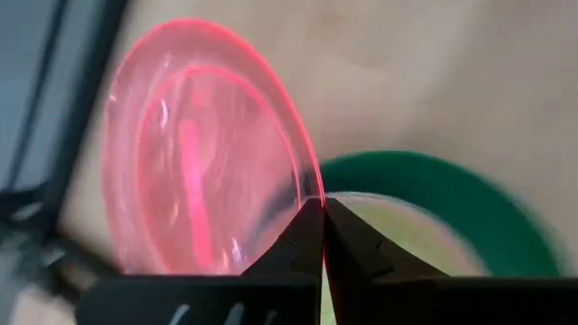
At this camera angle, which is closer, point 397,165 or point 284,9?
point 397,165

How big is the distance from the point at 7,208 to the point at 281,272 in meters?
0.427

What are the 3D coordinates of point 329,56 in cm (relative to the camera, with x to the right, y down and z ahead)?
(3.5, -9.2, 26.6)

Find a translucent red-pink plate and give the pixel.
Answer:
[201,153]

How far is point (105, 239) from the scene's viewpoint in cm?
34.7

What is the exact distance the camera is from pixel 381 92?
258 millimetres

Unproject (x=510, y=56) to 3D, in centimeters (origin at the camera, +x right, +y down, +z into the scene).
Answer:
(17.2, -8.2, 23.1)

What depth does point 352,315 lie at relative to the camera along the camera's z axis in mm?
69

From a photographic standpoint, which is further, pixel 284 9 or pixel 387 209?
pixel 284 9

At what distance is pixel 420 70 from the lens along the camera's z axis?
24.9 cm

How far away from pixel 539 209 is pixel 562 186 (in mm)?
24

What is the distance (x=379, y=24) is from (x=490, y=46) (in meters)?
0.087

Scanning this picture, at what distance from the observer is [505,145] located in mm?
238

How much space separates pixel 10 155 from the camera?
1.228ft

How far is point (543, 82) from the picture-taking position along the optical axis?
22.8 centimetres

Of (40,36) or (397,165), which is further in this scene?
(40,36)

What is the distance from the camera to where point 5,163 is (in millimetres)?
378

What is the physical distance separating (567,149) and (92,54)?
43.1 centimetres
